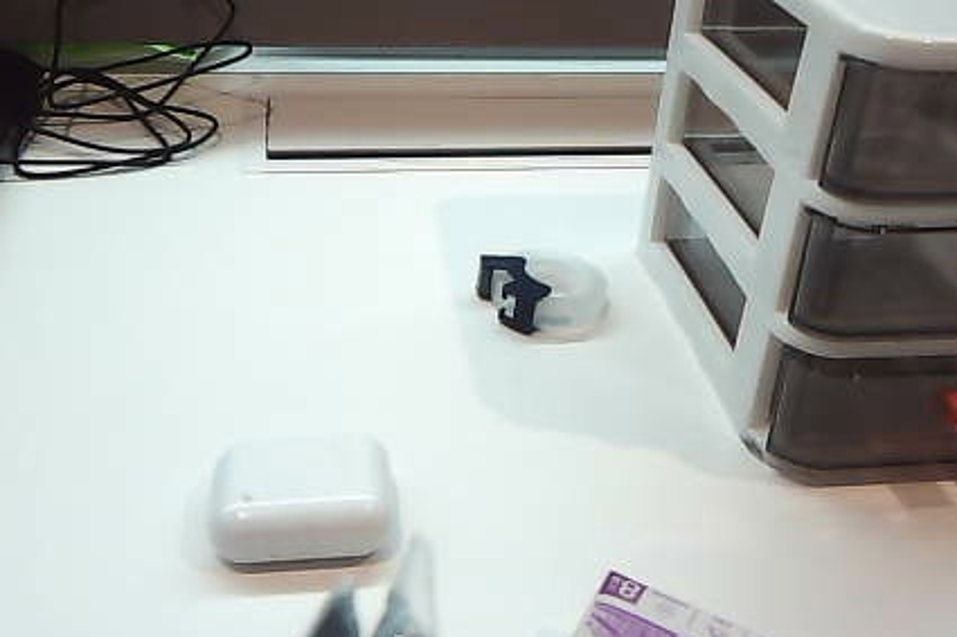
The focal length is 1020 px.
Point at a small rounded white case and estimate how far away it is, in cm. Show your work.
Location: (305, 498)
Opposite edges: (209, 510), (398, 496)
Size in the image = √((398 - 209)² + (510 - 496)²) = 190 px
Actual size ≈ 5.6 cm
Depth = focal length × actual size / size in the image = 1020 × 5.6 / 190 = 30.1 cm
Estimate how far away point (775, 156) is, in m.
0.332
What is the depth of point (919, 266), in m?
0.322
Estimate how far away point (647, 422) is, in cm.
37.6
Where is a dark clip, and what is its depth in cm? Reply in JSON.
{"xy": [534, 291], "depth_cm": 42.3}
